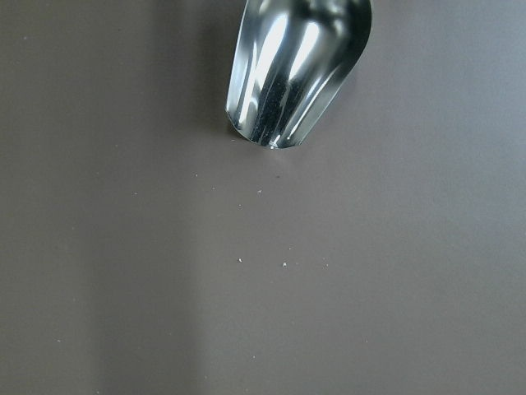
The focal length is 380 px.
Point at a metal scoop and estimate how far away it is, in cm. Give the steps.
Location: (300, 69)
Opposite edges: (233, 57), (344, 78)
Apparent span = sqrt((344 - 233)^2 + (78 - 57)^2) = 113 px
Physical span: about 9.0 cm
Depth = focal length * physical span / apparent span = 380 * 9.0 / 113 = 30.3 cm
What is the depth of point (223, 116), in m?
0.33
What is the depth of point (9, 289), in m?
0.33
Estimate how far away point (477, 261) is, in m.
0.35
